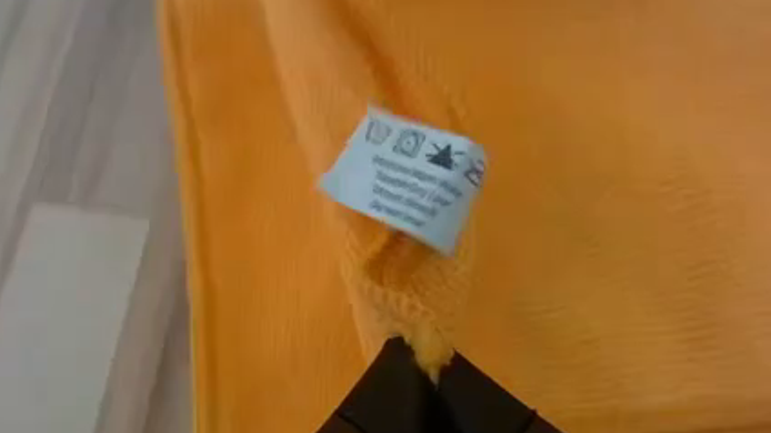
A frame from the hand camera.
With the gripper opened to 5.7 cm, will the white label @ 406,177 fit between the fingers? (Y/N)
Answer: Y
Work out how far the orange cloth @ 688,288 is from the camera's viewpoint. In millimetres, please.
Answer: about 124 mm
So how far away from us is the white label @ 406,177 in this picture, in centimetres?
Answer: about 11.2 cm
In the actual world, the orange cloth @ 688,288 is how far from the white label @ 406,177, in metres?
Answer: about 0.066 m
